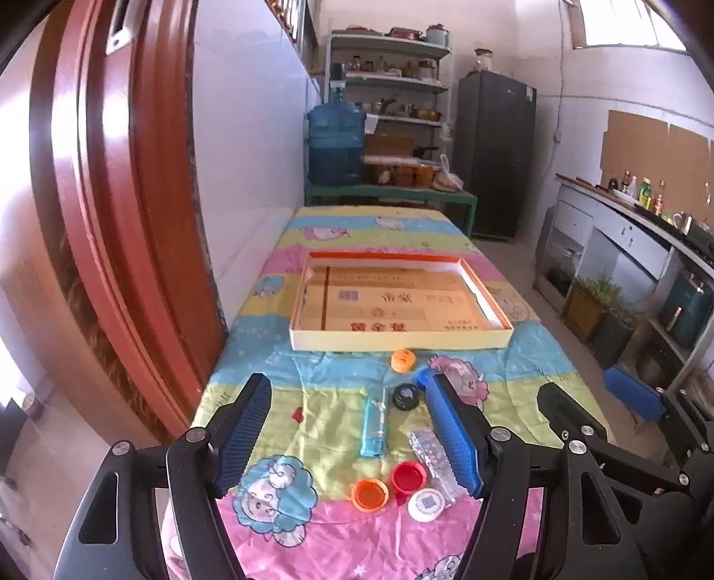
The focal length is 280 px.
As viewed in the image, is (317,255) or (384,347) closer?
(384,347)

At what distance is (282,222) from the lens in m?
0.72

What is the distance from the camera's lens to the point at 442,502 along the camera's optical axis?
17.5cm

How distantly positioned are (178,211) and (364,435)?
28.5cm

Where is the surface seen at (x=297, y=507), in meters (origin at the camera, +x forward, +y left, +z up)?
(0.178, 0.049, -0.180)

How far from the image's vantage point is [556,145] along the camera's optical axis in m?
1.69

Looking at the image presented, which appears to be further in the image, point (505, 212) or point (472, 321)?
point (505, 212)

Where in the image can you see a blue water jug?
[336,143]

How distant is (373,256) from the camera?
527 mm

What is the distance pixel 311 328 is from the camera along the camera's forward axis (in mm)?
377

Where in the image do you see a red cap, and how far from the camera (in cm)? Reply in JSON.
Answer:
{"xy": [409, 477], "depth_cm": 20.3}

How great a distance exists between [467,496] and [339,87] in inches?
53.84

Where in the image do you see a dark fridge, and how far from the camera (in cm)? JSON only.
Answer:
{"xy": [497, 152], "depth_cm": 188.4}

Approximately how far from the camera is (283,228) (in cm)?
73.9

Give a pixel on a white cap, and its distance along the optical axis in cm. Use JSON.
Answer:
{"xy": [426, 504], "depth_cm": 17.5}

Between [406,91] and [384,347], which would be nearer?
[384,347]

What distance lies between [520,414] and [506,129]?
7.652 ft

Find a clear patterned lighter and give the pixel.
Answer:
(435, 461)

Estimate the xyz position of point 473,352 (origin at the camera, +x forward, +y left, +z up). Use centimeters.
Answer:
(34.7, -15.6, -8.2)

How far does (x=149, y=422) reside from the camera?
1.174 ft

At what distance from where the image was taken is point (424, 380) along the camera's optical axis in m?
0.30

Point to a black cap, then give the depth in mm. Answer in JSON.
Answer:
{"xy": [405, 397], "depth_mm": 277}

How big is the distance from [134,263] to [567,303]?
1.74 metres
